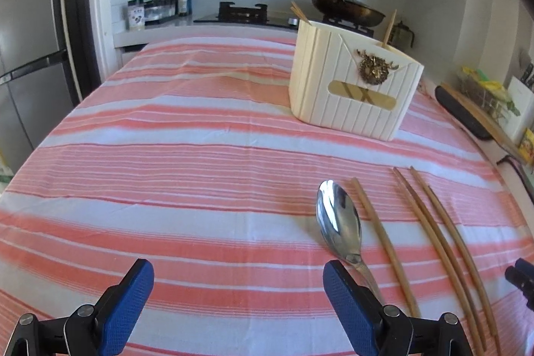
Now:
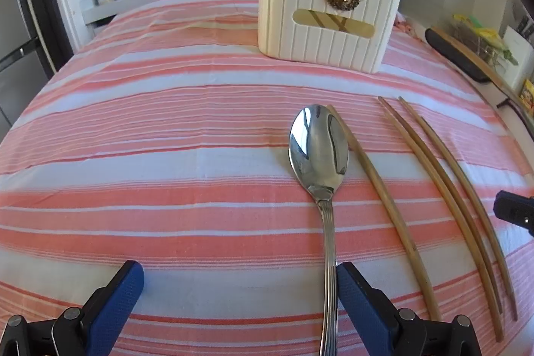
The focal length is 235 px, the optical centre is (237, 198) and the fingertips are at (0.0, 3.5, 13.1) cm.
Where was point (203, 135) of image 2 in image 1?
[250, 199]
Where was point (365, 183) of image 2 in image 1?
[379, 249]
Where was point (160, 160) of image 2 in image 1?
[212, 219]
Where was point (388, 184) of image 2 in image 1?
[397, 249]
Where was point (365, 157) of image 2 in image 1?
[381, 226]
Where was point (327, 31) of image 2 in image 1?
[356, 102]
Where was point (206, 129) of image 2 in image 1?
[252, 193]
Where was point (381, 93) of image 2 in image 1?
[395, 163]
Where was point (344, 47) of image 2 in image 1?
[367, 117]
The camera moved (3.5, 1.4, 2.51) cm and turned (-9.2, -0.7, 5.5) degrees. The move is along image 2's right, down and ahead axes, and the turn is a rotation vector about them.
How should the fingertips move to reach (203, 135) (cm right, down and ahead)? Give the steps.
In image 1: (250, 199)
Lens distortion: small
With the camera's turn undone = (250, 199) rotated by (9.2, 0.7, -5.5) degrees = (251, 160)
Disparity in x = 251 - 203 = 48 px
Pixels from centre = 251 - 237 = 14 px
Depth = (focal length * move right - pixels from centre * move ahead) / disparity = (235 * 3.5 - 14 * 2.51) / 48 = (822.5 - 35.14) / 48 = 787.36 / 48 = 16.4 cm
Right of the camera: about -2.4 cm
Down from the camera: about -4.6 cm
From the fingertips = (right, down, depth) - fingertips = (-2.4, -4.6, 16.4) - (0.0, 3.5, 13.1) = (-2.4, -8.1, 3.3) cm
Would the fingertips close on that exact spot? no
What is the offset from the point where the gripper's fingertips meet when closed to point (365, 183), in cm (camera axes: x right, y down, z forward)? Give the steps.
In image 1: (379, 249)
Lens distortion: too large to triangulate
Depth by eye: about 13.7 cm
Right of the camera: about 8.4 cm
Down from the camera: about -1.0 cm
From the fingertips = (right, down, depth) - fingertips = (8.4, -1.0, 13.7) - (0.0, 3.5, 13.1) = (8.4, -4.5, 0.6) cm
Would the fingertips close on that exact spot? no
